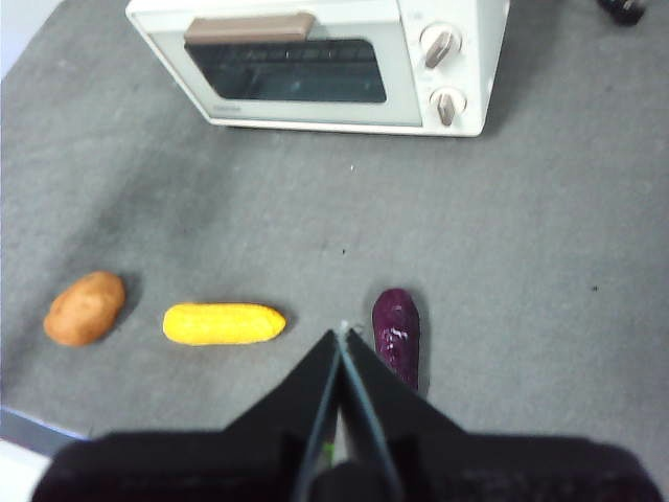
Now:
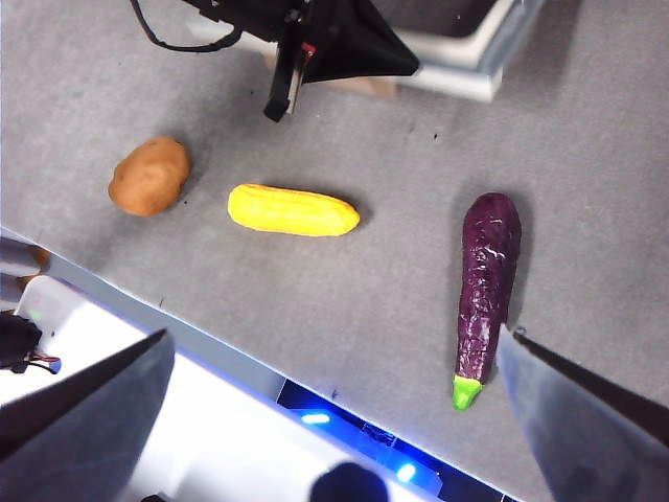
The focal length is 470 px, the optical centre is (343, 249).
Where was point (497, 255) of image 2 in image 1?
[401, 335]
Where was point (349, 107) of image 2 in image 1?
[271, 235]
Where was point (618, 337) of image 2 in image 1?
[508, 395]
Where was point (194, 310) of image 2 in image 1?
hidden
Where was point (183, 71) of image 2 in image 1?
[121, 218]
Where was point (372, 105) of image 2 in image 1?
[290, 232]
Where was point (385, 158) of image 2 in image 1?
[304, 272]
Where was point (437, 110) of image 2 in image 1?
[343, 232]
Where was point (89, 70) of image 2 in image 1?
[28, 223]
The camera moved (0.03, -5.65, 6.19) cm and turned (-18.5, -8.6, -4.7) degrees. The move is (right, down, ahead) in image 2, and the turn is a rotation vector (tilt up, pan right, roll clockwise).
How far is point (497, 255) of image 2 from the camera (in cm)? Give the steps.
Same point in image 1: (401, 335)
Lens distortion: small
Without the rotation = (401, 335) rotated by (18.5, 8.6, 4.7) degrees = (473, 190)
Parallax in y = 190 - 255 = -65 px
Pixels from centre = 190 - 249 = -59 px
Depth = (focal length * move down - pixels from centre * move ahead) / parallax = (470 * (-5.65) - (-59) * 6.19) / (-65) = (-2655.5 - (-365.21)) / (-65) = -2290.29 / (-65) = 35.2 cm
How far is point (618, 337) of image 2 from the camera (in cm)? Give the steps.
Same point in image 1: (508, 395)
Lens distortion: small
Without the rotation = (508, 395) rotated by (18.5, 8.6, 4.7) degrees = (575, 259)
Parallax in y = 259 - 337 = -78 px
Pixels from centre = 259 - 249 = 10 px
Depth = (focal length * move down - pixels from centre * move ahead) / parallax = (470 * (-5.65) - 10 * 6.19) / (-78) = (-2655.5 - 61.9) / (-78) = -2717.4 / (-78) = 34.8 cm
